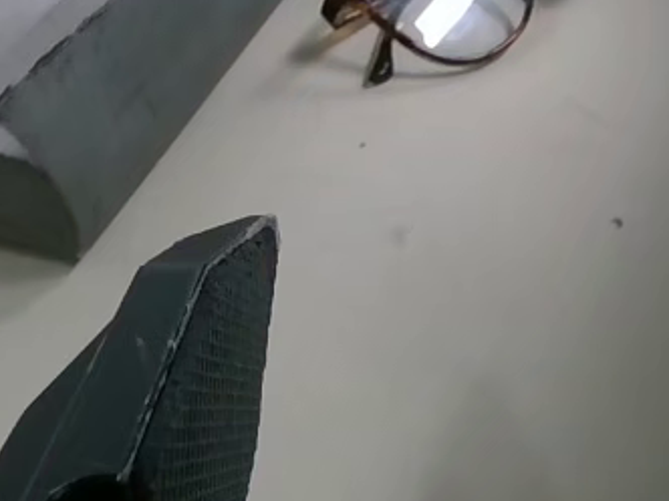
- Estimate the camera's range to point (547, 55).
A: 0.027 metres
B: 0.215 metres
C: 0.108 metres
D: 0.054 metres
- B
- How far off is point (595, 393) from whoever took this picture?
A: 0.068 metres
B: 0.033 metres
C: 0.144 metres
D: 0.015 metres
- C
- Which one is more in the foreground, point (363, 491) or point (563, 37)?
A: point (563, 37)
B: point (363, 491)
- B
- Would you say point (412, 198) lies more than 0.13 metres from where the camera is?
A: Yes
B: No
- A
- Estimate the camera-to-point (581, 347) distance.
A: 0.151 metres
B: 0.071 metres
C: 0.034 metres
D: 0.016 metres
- A
